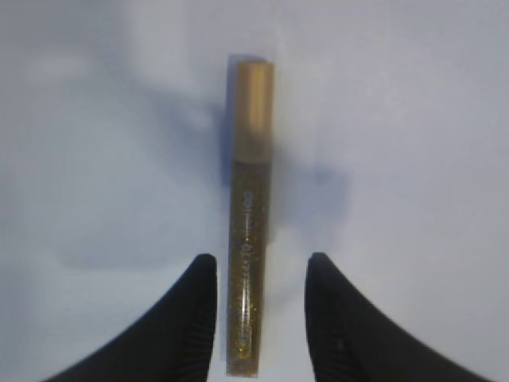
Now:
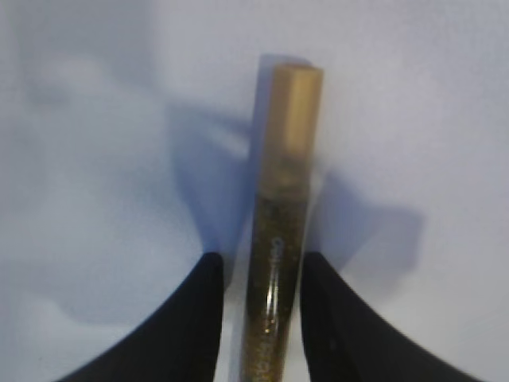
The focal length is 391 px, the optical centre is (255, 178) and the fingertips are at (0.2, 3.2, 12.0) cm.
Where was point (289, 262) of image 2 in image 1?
[258, 212]
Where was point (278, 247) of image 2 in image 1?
[249, 199]
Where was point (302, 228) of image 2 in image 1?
[267, 184]
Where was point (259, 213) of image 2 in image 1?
[233, 174]
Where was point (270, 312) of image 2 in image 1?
[246, 253]
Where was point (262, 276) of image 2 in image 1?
[238, 223]
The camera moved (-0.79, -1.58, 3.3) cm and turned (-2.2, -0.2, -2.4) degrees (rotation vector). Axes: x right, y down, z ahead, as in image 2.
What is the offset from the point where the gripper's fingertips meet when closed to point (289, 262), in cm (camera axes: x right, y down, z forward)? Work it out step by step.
In image 1: (258, 212)
Lens distortion: small
Corrected for the turn = (258, 212) rotated by (2.2, 0.2, 2.4) degrees = (258, 197)
Disparity in y = 197 - 262 = -65 px
Pixels from centre = 197 - 178 = 19 px
Depth = (focal length * move down - pixels from centre * move ahead) / disparity = (391 * (-1.58) - 19 * 3.3) / (-65) = (-617.78 - 62.7) / (-65) = -680.48 / (-65) = 10.5 cm
Right of the camera = (x - centre x) * depth / focal length = (289 - 255) * 10.5 / 391 = 0.9 cm
Down from the camera = (y - centre y) * depth / focal length = (262 - 178) * 10.5 / 391 = 2.3 cm
Offset = (right, down, depth) - fingertips = (0.9, 2.3, 10.5) - (0.2, 3.2, 12.0) = (0.7, -0.9, -1.5) cm
Is that point where the fingertips would close? maybe
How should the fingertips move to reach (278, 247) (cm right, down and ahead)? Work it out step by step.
In image 1: (249, 199)
Lens distortion: small
Corrected for the turn = (249, 199) rotated by (2.2, 0.2, 2.4) degrees = (250, 184)
Disparity in y = 184 - 247 = -63 px
Pixels from centre = 184 - 178 = 6 px
Depth = (focal length * move down - pixels from centre * move ahead) / disparity = (391 * (-1.58) - 6 * 3.3) / (-63) = (-617.78 - 19.8) / (-63) = -637.58 / (-63) = 10.1 cm
Right of the camera = (x - centre x) * depth / focal length = (278 - 255) * 10.1 / 391 = 0.6 cm
Down from the camera = (y - centre y) * depth / focal length = (247 - 178) * 10.1 / 391 = 1.8 cm
Offset = (right, down, depth) - fingertips = (0.6, 1.8, 10.1) - (0.2, 3.2, 12.0) = (0.4, -1.4, -1.9) cm
Is that point where the fingertips would close? no
